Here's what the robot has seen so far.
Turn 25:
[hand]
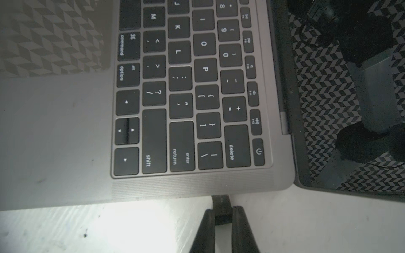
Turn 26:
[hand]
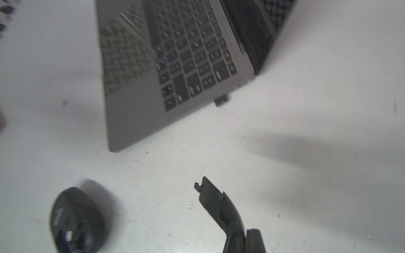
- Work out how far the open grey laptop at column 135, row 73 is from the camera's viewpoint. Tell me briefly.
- 26.2 centimetres or so.
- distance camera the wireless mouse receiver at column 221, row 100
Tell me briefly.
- Roughly 20.5 centimetres from the viewpoint.
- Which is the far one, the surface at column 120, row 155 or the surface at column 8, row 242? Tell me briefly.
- The surface at column 8, row 242 is more distant.
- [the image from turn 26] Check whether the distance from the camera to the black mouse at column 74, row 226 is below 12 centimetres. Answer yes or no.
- No.
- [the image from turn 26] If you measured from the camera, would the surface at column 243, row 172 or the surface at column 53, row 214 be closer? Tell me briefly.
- Pretty sure it's the surface at column 243, row 172.
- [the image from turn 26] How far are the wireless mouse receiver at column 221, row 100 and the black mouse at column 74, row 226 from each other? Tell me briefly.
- It's about 20.7 centimetres.
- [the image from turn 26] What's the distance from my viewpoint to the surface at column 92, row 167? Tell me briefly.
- Approximately 26.4 centimetres.
